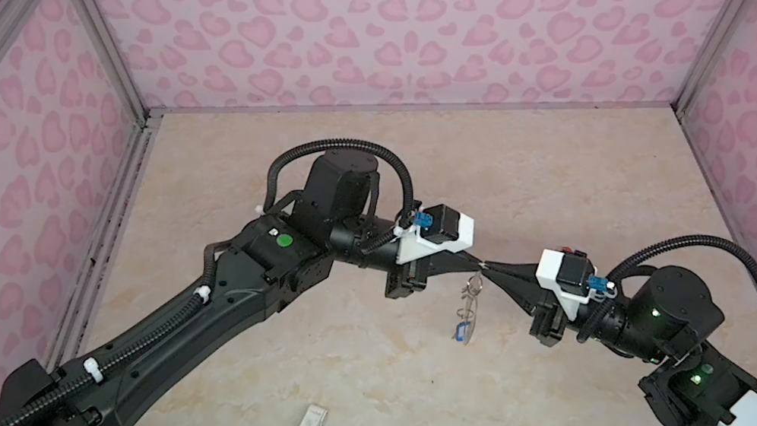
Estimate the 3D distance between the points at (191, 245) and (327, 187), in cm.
56.1
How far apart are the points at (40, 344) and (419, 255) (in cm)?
72.0
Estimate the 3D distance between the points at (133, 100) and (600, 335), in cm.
102.0
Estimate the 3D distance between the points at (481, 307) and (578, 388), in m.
0.18
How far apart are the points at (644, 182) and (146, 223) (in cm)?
95.1
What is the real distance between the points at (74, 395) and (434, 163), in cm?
80.5
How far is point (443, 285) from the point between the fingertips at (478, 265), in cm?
5.1
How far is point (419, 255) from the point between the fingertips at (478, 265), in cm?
10.5
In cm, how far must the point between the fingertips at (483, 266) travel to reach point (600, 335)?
14.2
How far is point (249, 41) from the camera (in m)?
1.13
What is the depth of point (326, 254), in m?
0.56
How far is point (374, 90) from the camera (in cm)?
122.7
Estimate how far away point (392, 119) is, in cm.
121.3
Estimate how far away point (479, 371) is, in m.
0.88
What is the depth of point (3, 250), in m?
0.85
